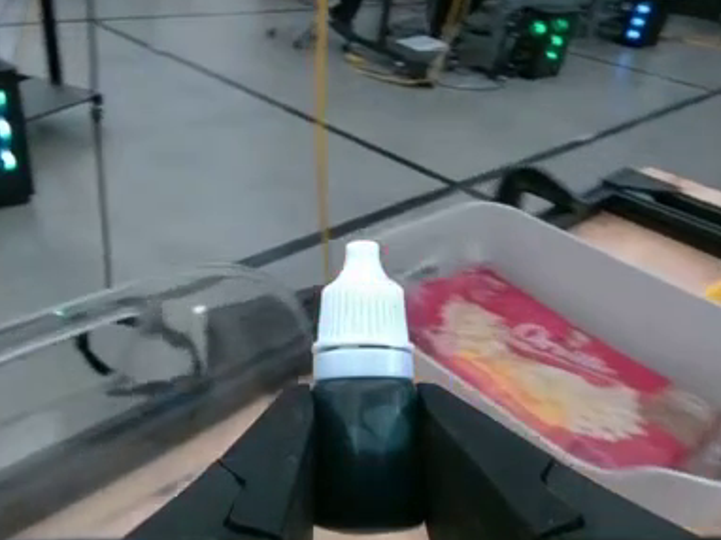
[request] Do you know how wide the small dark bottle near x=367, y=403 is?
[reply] About 16 mm across.
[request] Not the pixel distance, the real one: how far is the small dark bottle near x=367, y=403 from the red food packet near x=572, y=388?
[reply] approx 241 mm
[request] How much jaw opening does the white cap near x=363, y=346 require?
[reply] I'd say 14 mm.
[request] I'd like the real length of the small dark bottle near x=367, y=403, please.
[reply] close to 50 mm
